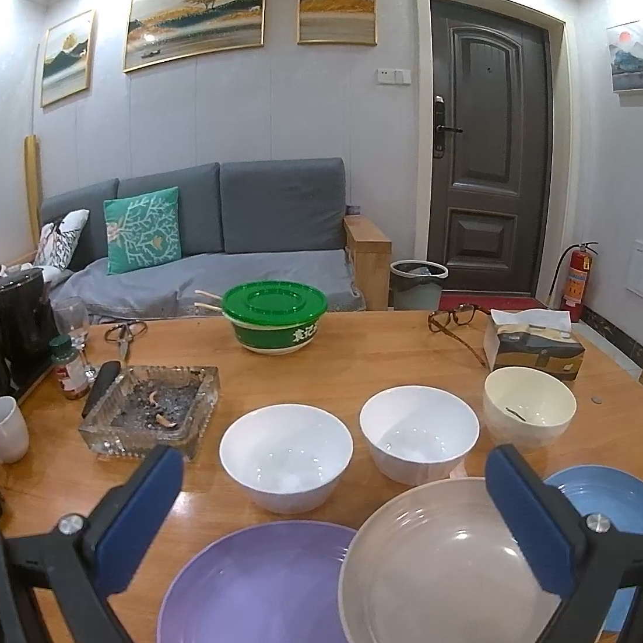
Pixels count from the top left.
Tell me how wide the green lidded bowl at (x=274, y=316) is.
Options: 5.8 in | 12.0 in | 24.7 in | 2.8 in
5.8 in
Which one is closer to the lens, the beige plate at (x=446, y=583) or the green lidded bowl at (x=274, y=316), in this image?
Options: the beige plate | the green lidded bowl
the beige plate
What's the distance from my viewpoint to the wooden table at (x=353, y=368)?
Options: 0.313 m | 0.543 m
0.543 m
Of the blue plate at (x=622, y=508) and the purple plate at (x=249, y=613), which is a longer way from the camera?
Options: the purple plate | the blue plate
the blue plate
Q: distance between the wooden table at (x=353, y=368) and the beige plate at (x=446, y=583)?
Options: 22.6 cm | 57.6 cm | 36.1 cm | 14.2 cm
36.1 cm
